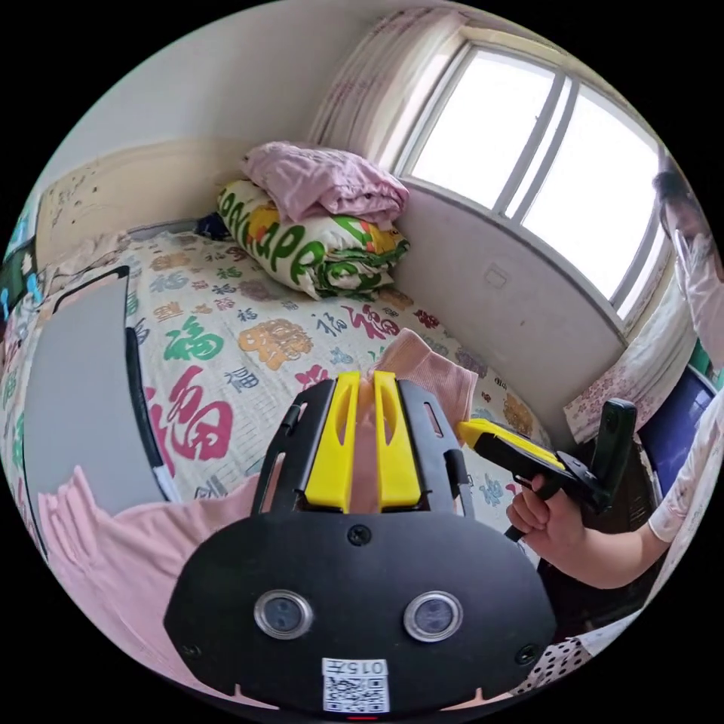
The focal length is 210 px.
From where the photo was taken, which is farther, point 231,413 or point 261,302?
point 261,302

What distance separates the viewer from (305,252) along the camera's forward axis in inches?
20.35

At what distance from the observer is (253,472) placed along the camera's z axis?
265 mm

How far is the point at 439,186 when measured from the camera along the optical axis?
0.75 meters

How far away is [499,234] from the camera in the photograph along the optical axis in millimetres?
591

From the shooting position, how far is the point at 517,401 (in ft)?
2.30

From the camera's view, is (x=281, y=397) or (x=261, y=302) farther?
(x=261, y=302)

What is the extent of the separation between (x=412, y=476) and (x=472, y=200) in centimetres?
116.9

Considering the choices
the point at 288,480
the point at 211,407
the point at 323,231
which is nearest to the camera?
the point at 288,480

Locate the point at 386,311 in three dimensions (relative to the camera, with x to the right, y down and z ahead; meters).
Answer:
(0.079, -0.228, 0.808)

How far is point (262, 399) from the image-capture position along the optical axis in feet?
1.17

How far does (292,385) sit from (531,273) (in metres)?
0.85

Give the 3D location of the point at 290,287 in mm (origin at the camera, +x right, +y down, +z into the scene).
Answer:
(-244, -264, 632)

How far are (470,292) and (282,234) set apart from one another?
2.336 ft

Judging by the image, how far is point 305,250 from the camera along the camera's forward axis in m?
0.52

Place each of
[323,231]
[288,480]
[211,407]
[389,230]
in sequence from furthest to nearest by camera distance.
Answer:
[389,230], [323,231], [211,407], [288,480]

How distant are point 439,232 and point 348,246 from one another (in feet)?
1.35

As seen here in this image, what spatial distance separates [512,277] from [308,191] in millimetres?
744

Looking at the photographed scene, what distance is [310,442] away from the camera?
78 mm

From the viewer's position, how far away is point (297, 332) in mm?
521

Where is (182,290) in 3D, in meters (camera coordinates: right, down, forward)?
(-0.544, -0.233, 0.459)

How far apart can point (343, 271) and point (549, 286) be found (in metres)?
0.74

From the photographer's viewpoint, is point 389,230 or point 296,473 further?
point 389,230
